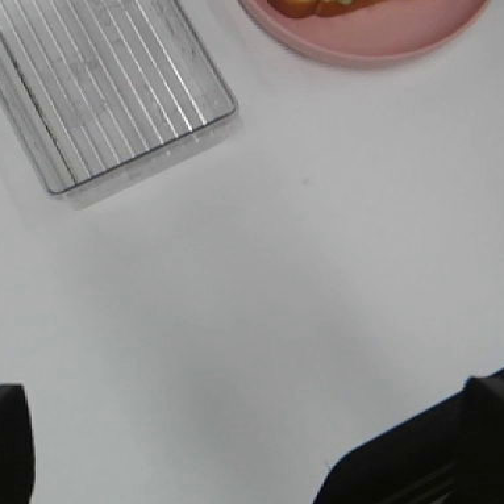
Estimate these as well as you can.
Guess how far the pink plate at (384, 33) is from the lens. Report lengths in inches. Number only. 18.8
Does the pink plate appear on the left or right relative to the tool tip? right
